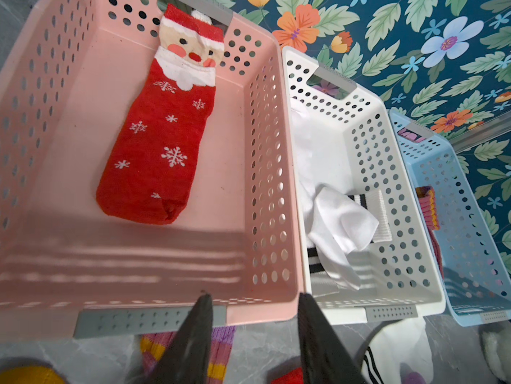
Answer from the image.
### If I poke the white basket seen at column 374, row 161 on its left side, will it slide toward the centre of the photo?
no

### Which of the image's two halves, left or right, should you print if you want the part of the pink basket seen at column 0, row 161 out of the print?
right

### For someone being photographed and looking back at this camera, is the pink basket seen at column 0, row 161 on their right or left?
right

